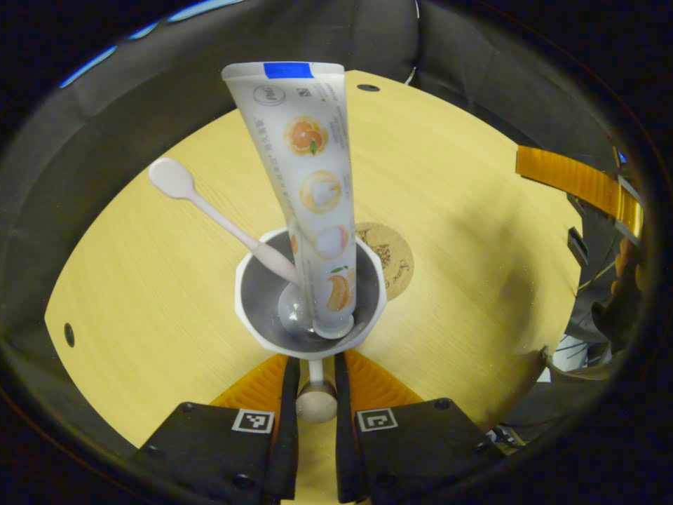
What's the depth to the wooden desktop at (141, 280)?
21.5 cm
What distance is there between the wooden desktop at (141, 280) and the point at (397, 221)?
34.5 cm
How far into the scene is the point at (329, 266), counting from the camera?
9.6 cm
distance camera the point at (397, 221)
23.7 cm
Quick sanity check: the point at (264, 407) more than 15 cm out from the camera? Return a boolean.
false
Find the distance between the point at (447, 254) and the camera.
22.6 cm
